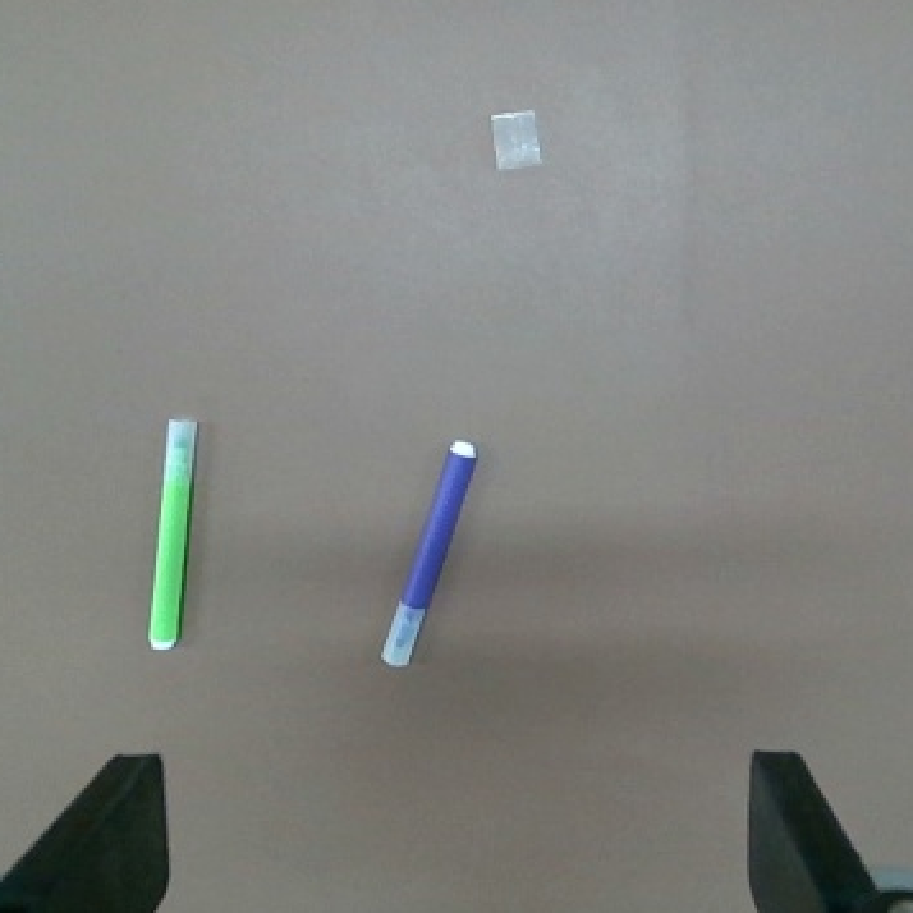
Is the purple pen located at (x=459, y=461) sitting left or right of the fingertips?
Aligning the TCP with the purple pen located at (x=459, y=461) requires a shift to the left.
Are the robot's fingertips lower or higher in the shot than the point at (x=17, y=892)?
The robot's fingertips are higher in the shot.
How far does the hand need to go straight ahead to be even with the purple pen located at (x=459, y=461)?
For the fingertips to be even with the purple pen located at (x=459, y=461), the arm must advance 15.3 in.
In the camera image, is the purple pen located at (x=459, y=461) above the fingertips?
Yes.
